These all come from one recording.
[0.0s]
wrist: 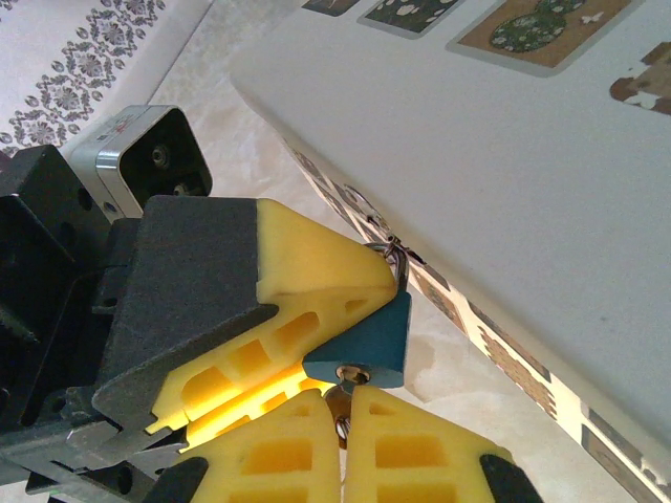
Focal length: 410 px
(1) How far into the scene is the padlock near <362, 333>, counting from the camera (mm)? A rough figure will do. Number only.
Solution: 99
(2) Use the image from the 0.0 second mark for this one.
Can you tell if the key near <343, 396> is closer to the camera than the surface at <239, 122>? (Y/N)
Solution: Y.
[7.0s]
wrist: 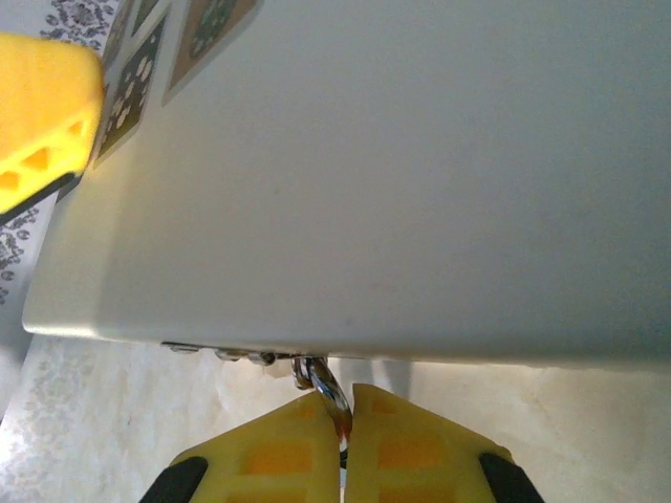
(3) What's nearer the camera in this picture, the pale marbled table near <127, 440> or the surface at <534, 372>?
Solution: surface at <534, 372>
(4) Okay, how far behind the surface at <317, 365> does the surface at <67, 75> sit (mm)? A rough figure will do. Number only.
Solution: 24
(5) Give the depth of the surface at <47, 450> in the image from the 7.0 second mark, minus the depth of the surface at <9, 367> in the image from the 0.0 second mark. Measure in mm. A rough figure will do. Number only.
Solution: 269
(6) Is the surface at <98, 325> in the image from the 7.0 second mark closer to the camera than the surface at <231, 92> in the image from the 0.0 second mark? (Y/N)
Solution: Y.
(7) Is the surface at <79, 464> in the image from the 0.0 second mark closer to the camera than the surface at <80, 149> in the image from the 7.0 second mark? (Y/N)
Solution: Y.
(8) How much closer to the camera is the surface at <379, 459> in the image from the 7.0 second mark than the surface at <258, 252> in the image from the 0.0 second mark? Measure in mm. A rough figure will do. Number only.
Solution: 29
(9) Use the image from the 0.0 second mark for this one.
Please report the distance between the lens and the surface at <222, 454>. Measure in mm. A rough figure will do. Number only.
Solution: 64
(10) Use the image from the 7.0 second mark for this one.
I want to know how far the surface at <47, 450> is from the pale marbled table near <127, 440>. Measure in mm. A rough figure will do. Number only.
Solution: 173
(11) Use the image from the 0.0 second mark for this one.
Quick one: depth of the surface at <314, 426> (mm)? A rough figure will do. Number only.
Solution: 73
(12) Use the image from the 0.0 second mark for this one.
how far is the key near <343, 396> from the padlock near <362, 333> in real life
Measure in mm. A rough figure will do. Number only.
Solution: 17
